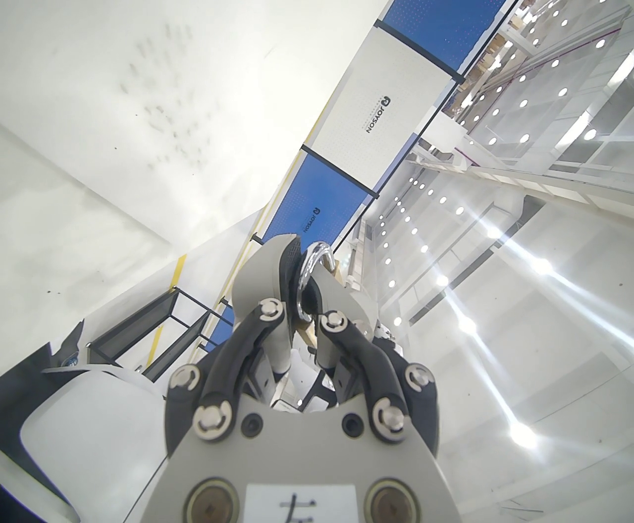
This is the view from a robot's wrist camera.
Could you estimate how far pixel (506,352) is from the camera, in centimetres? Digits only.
636.0
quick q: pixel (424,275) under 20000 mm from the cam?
Yes
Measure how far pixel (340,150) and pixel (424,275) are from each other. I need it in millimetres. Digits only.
7718
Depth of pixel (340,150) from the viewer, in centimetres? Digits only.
282.7
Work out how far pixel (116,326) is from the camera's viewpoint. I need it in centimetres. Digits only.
170.1
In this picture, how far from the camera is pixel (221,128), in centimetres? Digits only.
25.1
